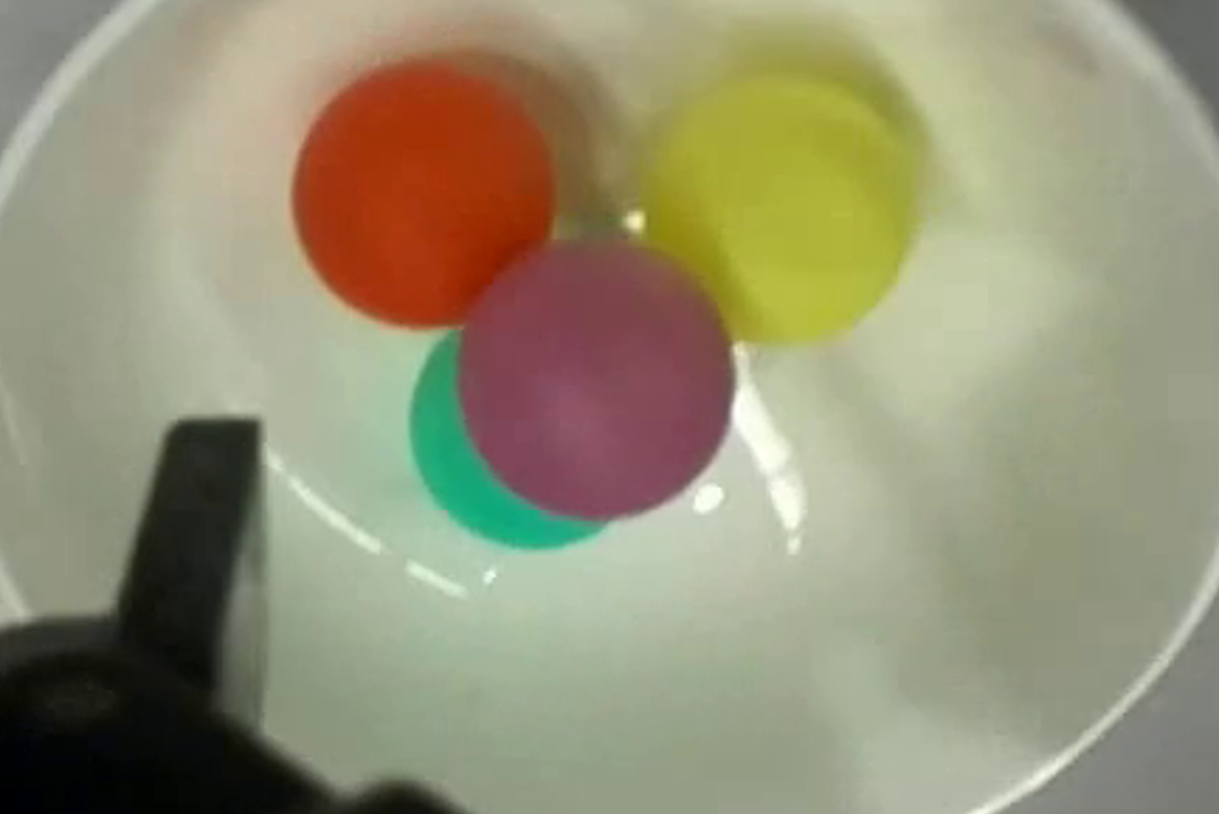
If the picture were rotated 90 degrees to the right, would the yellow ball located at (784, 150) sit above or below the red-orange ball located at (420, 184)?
below
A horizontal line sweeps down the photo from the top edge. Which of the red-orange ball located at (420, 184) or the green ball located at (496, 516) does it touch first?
the red-orange ball
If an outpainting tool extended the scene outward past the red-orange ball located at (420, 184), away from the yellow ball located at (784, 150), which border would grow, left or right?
left
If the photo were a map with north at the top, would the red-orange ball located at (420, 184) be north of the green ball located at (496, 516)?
yes
